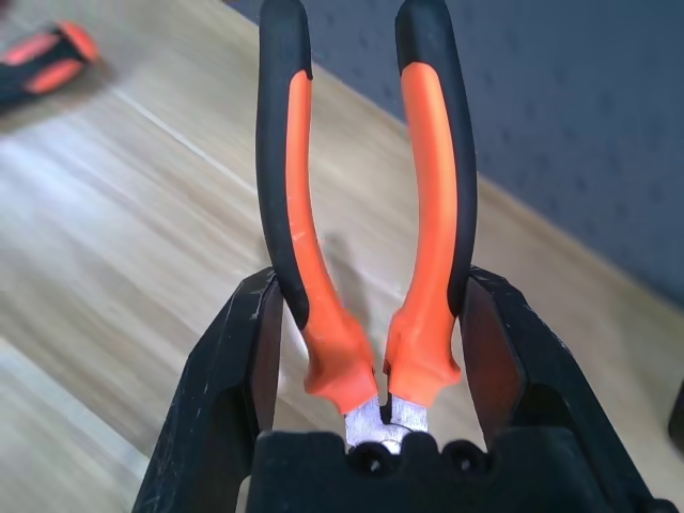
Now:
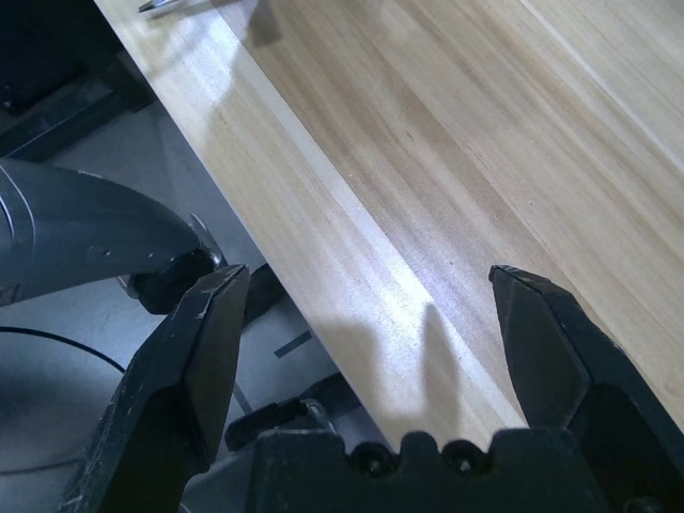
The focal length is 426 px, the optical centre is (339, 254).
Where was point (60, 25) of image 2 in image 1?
out of view
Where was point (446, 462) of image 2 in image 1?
on the gripper
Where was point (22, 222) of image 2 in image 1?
out of view
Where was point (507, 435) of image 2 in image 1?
on the gripper
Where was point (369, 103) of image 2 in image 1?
[61, 293]
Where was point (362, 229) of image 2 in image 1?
[73, 429]
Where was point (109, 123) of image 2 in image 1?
out of view
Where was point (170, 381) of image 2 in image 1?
on the gripper
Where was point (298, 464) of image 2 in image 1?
on the gripper
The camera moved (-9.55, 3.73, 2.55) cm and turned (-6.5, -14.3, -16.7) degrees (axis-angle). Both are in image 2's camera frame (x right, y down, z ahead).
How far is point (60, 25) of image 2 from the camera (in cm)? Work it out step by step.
Match in image 1: out of view, so can't triangulate
Depth ≈ 63.4 cm
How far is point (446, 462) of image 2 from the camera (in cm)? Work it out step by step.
Match in image 1: it moves with the camera, so can't triangulate
Depth ≈ 5.9 cm
